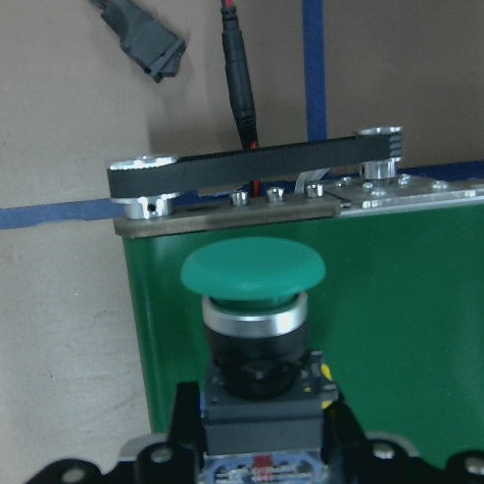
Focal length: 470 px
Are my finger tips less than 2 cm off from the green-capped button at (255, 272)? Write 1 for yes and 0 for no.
0
